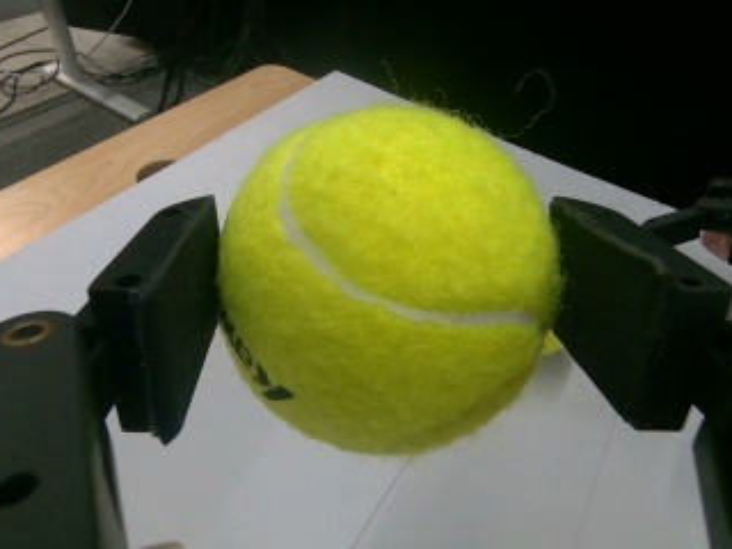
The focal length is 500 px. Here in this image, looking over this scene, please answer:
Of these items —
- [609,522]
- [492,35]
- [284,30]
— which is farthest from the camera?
[284,30]

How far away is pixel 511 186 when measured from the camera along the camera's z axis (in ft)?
0.24

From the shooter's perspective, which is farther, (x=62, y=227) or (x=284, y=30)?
(x=284, y=30)

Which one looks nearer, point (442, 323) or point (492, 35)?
point (442, 323)

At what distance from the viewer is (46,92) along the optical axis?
171.2 cm

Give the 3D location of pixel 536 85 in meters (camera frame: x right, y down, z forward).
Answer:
(0.357, -0.396, 1.049)

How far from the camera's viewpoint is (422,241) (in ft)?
0.21

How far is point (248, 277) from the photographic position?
71 mm

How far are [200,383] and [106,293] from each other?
0.785ft

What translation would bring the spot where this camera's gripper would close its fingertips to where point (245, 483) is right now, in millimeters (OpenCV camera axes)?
(-63, 113, 146)

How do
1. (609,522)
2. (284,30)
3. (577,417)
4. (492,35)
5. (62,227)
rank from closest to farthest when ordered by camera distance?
(609,522)
(577,417)
(62,227)
(492,35)
(284,30)

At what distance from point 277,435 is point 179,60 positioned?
1907mm

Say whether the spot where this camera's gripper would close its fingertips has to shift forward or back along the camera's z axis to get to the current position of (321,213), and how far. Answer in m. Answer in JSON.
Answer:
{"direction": "back", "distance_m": 0.042}

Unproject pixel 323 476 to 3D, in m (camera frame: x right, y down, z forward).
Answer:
(-0.023, 0.107, 0.262)

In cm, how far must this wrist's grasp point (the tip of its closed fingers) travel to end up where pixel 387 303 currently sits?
4.5

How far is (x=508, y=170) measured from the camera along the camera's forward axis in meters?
0.08

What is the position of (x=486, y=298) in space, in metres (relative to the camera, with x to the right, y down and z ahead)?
(0.016, 0.003, 0.066)

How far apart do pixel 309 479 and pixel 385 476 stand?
0.133 feet

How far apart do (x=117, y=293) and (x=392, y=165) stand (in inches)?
1.63

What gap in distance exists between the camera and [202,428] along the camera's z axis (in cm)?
27.1

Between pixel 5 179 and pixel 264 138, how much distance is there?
130.5cm

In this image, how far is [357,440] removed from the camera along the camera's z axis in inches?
2.97

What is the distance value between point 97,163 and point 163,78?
5.404 ft

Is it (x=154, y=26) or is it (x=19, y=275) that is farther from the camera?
(x=154, y=26)

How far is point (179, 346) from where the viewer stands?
79mm

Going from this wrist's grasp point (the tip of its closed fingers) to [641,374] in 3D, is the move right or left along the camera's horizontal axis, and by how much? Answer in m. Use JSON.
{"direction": "right", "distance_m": 0.042}

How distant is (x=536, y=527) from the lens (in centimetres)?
25.9
